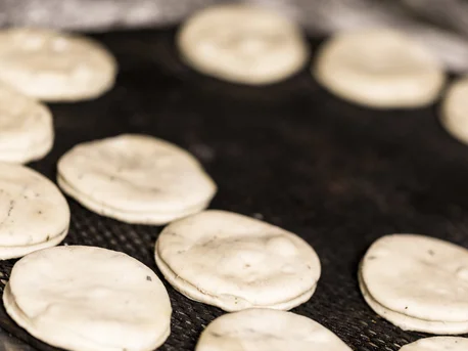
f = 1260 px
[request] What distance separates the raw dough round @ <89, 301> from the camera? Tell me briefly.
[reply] Somewhere near 25.8 in.
